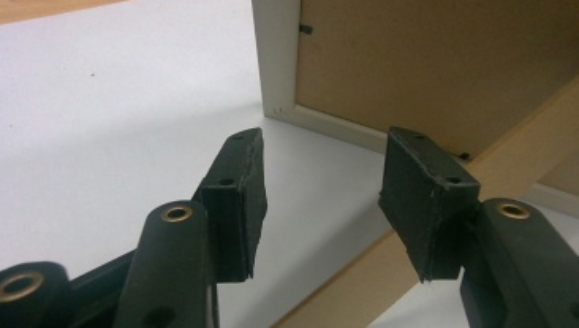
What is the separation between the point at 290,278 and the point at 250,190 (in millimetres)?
112

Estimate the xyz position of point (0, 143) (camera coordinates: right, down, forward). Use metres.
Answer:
(-0.178, -0.013, 0.218)

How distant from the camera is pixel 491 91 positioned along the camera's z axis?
7.18 inches

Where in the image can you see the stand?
(340, 306)

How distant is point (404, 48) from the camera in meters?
0.182

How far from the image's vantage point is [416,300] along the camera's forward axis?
184 millimetres

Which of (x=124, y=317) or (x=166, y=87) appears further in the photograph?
(x=166, y=87)

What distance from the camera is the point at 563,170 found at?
214 millimetres

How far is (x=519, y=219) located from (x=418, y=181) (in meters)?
0.024

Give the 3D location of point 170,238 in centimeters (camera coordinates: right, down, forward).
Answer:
(-2.3, 1.5, 6.8)

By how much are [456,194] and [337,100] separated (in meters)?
0.164

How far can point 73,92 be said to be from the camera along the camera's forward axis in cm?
25.5

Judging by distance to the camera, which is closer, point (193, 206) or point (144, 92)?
point (193, 206)

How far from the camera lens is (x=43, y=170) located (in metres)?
0.209

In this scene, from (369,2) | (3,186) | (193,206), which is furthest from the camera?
(3,186)

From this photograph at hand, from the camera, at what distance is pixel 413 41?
178 mm

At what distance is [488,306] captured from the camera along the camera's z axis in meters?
0.064

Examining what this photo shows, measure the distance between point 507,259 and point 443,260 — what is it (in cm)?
2.4
